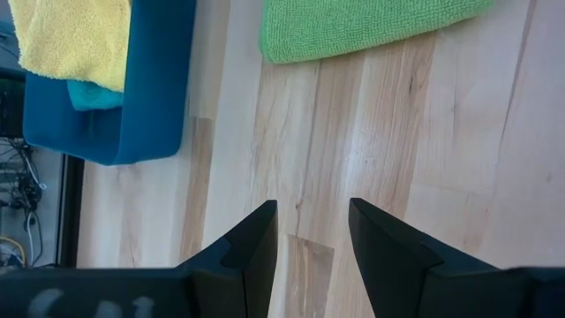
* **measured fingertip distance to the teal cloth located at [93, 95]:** 32.7 centimetres
